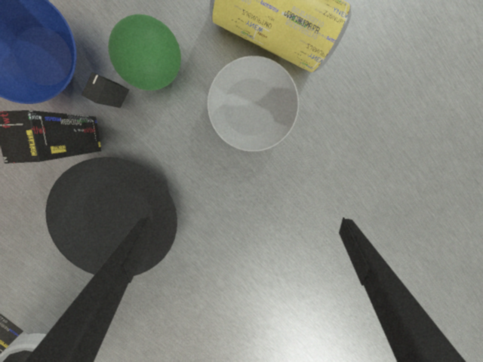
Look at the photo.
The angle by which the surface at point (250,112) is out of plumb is 90°.
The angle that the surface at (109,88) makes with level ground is 90°.
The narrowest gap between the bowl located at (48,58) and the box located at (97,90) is 0.02 metres.
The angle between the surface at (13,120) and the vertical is 90°.
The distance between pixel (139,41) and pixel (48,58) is 0.13 metres.
